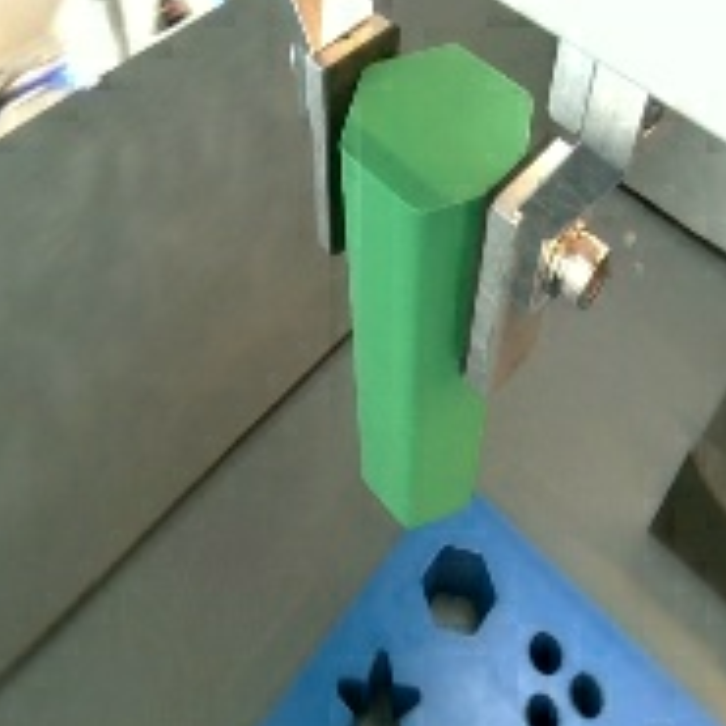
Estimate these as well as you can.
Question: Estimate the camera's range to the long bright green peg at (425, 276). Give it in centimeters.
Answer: It's roughly 12.5 cm from the lens.

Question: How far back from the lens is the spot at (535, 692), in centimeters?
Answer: About 31.8 cm from the camera.

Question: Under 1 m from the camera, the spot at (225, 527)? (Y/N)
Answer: Y

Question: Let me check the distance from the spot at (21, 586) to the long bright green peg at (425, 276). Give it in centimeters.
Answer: That's roughly 35.5 cm.

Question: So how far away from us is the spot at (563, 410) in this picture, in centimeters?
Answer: 47.0 cm or so.

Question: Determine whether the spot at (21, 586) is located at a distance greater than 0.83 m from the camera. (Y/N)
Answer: N

